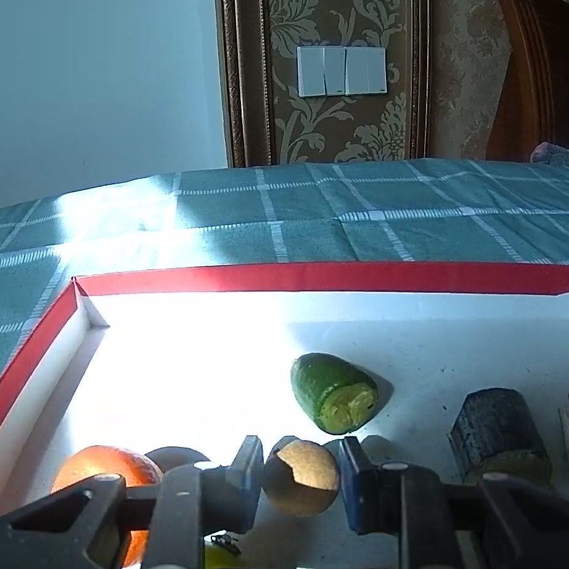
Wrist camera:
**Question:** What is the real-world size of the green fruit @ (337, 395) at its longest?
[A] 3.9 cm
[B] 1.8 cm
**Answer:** [A]

